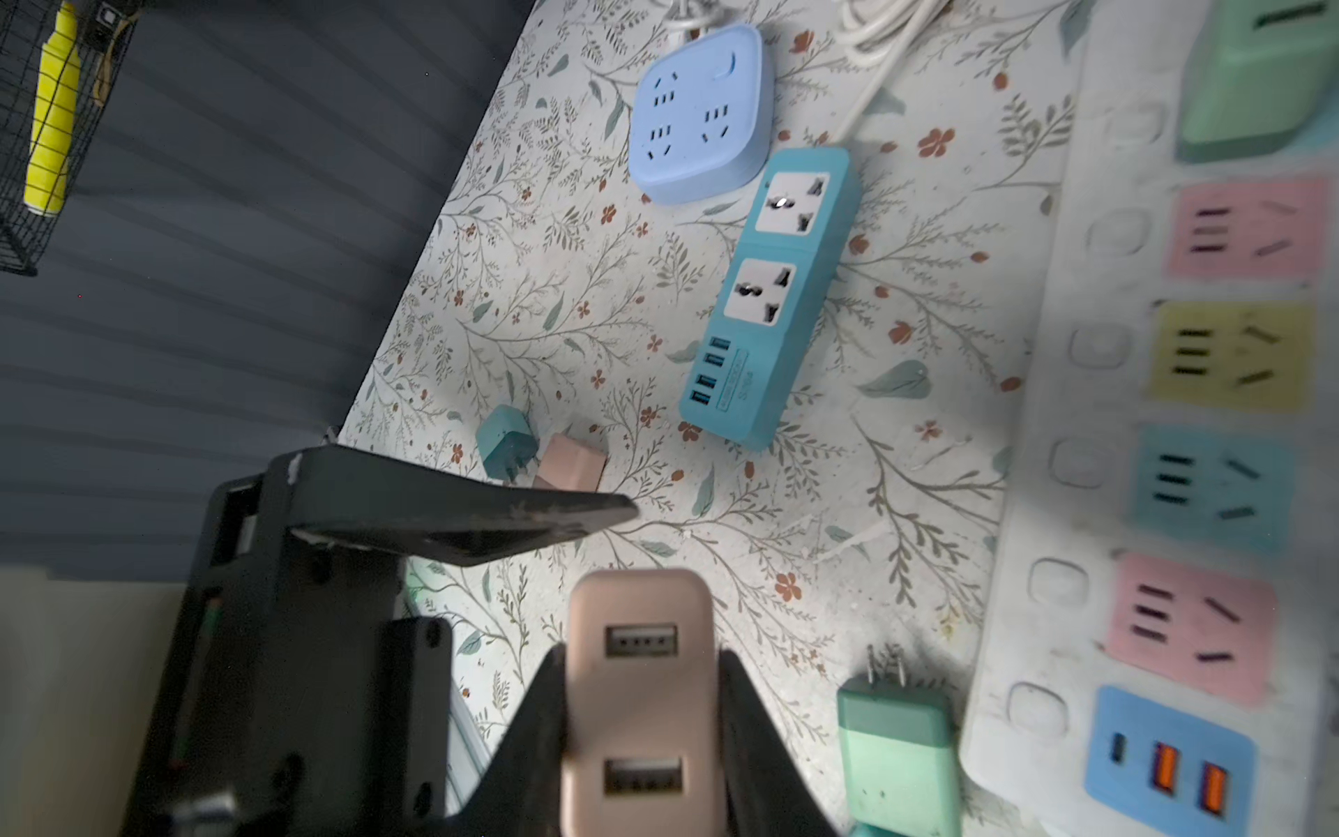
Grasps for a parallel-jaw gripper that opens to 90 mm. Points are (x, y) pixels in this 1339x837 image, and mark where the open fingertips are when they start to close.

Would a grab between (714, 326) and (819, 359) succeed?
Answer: Yes

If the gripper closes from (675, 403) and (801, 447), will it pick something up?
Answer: No

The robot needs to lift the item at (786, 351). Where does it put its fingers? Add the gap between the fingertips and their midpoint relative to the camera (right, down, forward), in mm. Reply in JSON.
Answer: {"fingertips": [[707, 317], [838, 350]], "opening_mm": 87, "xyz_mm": [72, -42, 280]}

